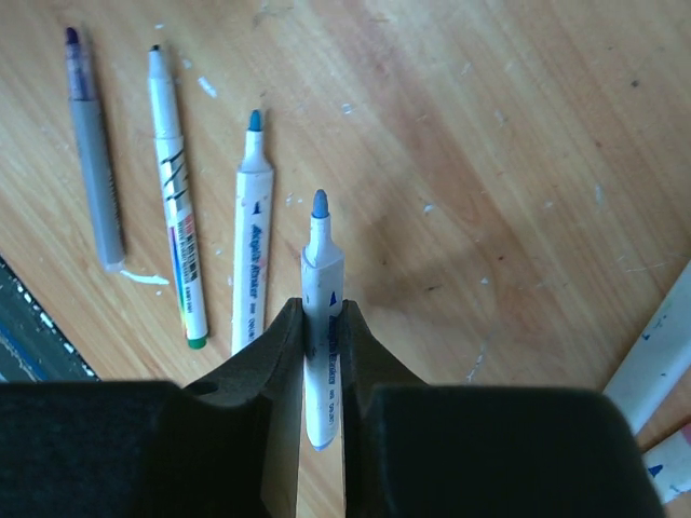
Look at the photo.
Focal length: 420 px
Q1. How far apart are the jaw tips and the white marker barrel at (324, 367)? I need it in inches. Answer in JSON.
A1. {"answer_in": 0.8}

